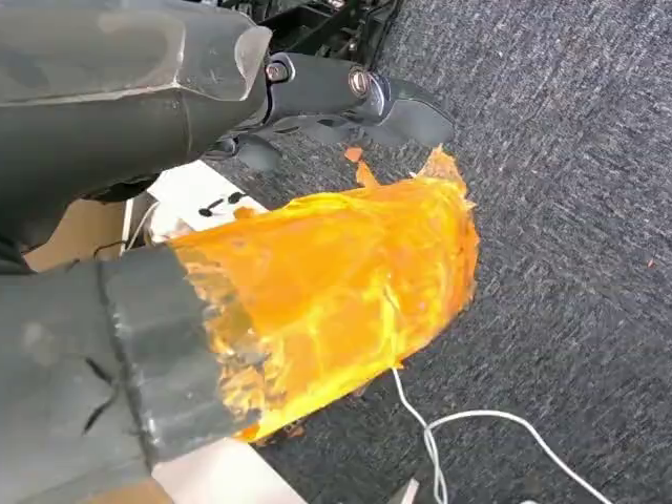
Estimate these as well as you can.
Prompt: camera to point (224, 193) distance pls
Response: 31.3 inches

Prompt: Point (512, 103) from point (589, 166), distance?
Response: 4.7 inches

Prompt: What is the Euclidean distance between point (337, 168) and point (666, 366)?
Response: 20.3 inches

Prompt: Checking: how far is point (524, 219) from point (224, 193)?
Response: 19.4 inches

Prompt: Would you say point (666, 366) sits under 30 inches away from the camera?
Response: yep

